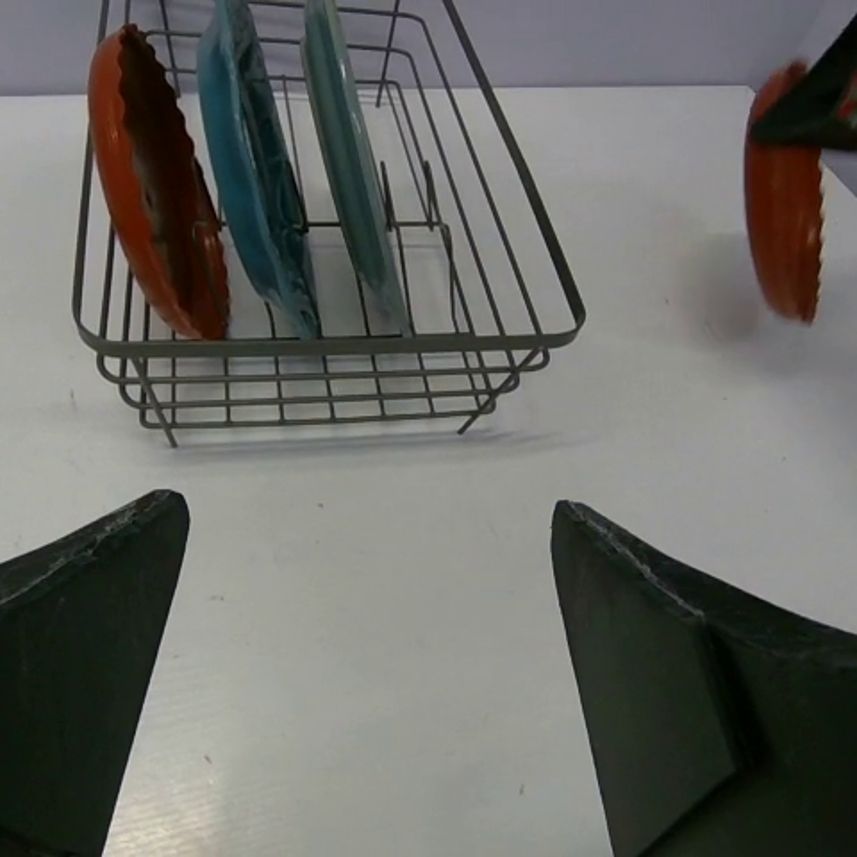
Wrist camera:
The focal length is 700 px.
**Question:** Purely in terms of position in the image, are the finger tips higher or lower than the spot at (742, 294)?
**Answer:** The finger tips are lower in the image.

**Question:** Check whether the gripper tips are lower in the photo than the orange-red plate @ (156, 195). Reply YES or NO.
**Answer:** YES.

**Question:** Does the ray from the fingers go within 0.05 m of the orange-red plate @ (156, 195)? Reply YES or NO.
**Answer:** NO

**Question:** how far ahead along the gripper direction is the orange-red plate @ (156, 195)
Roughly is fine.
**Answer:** It's 22 cm.

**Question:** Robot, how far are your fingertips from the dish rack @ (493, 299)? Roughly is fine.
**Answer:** It's 37 cm.

